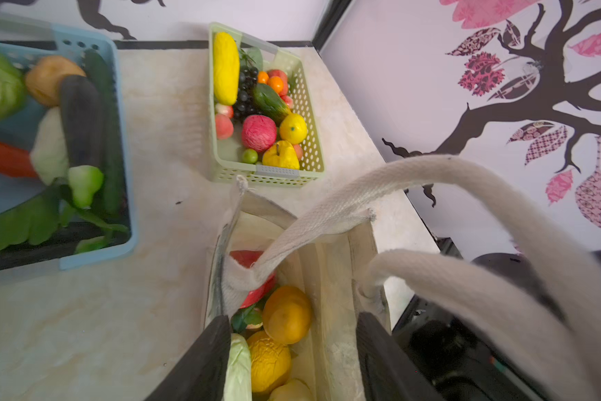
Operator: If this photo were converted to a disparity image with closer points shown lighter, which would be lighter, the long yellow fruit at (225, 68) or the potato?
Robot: The potato.
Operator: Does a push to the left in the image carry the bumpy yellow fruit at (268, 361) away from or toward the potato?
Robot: Toward.
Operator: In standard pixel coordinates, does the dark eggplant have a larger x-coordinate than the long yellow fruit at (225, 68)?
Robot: No.
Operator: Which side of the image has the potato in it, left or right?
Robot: Left.
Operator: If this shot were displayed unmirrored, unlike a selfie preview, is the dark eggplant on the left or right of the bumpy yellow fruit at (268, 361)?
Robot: Left.
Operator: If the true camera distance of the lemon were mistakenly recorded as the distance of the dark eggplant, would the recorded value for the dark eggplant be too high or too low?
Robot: Too high.
